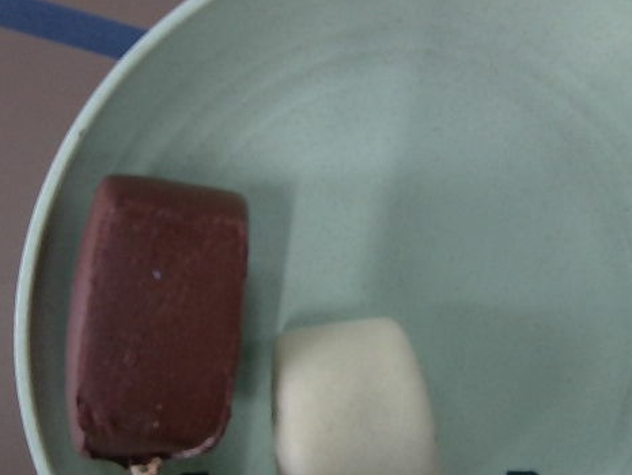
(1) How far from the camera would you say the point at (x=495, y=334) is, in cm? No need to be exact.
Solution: 18 cm
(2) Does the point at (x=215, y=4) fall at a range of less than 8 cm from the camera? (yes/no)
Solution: no
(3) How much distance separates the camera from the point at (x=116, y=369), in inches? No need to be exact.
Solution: 5 in
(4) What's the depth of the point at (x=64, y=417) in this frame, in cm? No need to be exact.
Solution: 15 cm
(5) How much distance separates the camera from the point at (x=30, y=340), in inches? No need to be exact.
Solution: 6 in
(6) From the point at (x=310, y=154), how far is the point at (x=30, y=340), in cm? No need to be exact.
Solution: 8 cm
